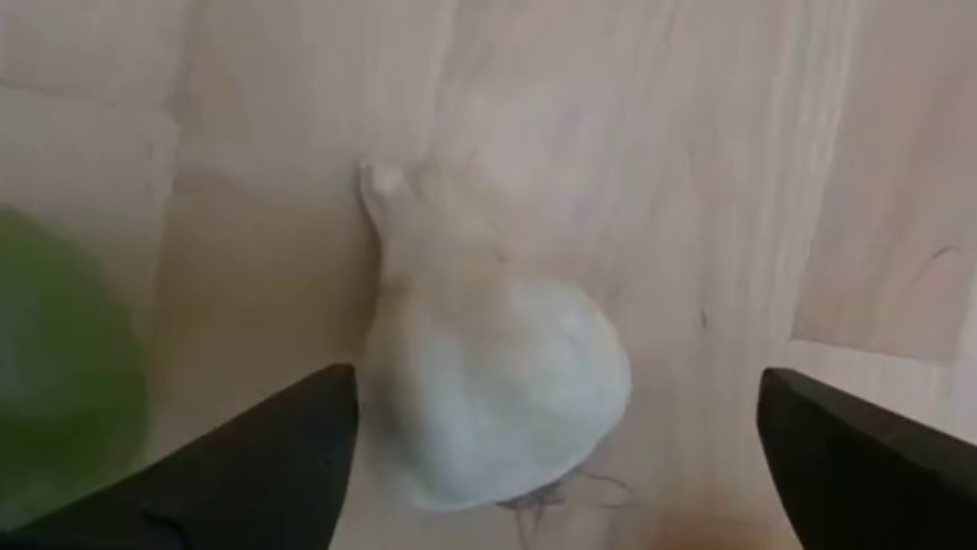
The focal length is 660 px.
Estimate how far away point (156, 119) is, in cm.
12.6
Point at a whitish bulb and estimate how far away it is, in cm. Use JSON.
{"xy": [493, 364], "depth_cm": 10.3}
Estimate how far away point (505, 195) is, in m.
0.141
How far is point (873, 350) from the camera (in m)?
0.162
